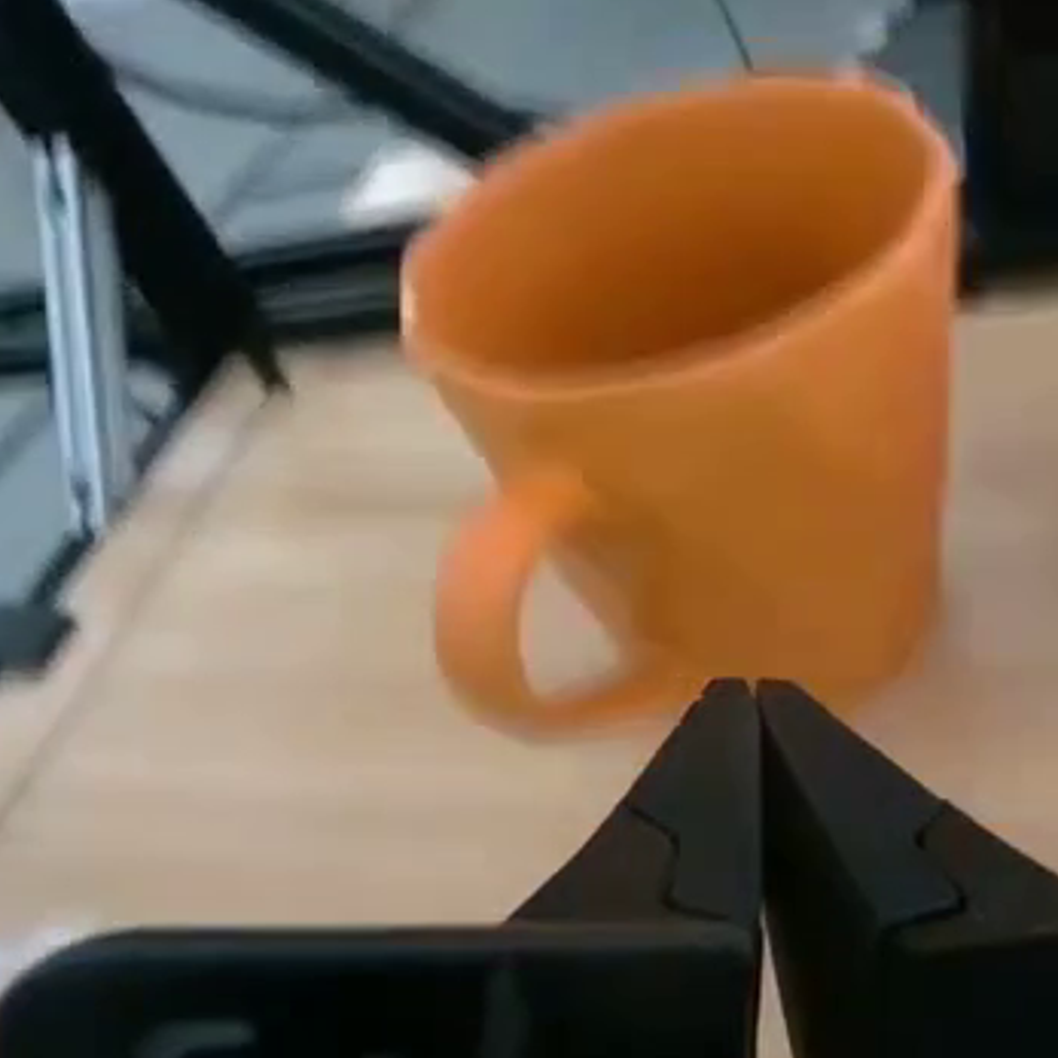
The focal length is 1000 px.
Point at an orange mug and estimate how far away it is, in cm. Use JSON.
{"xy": [684, 278], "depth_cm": 18.3}
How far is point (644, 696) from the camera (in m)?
0.170
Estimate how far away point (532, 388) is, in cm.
12.9
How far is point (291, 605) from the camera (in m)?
0.263
